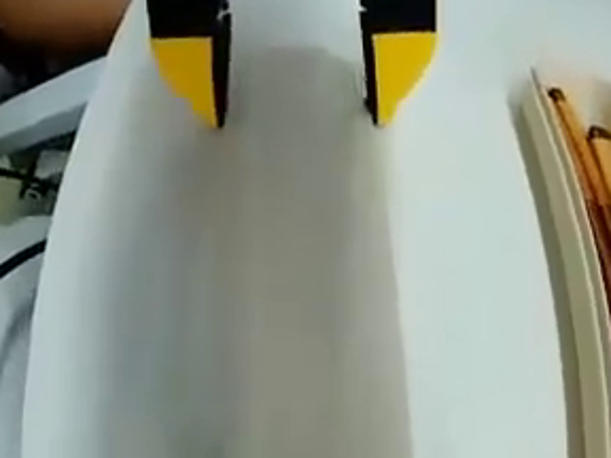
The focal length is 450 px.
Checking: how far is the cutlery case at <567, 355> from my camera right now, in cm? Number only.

13.1

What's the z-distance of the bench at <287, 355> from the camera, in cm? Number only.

13.1

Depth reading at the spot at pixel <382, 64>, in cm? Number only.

13.9

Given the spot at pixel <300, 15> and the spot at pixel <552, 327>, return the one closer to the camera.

spot at pixel <552, 327>

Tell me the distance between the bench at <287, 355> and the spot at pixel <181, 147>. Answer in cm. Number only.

9.2

